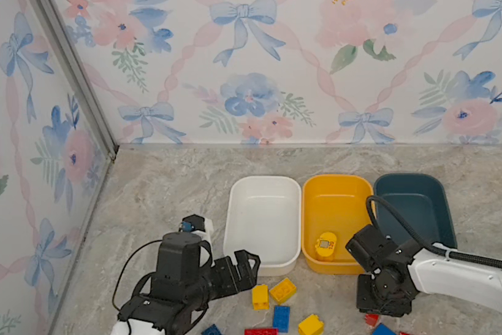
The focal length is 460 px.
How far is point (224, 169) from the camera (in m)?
1.18
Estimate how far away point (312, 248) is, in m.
1.02
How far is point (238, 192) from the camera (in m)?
1.07
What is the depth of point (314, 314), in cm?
92.0
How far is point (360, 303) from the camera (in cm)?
84.5
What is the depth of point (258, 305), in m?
0.94
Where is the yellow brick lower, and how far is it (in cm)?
(312, 328), 89.2 cm
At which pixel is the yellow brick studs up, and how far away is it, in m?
(285, 289), 0.956 m
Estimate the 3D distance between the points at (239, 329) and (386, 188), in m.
0.45
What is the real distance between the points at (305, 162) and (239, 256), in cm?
48.2
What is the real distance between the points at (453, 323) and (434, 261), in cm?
34.6
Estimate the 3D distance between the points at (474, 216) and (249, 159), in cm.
58.1
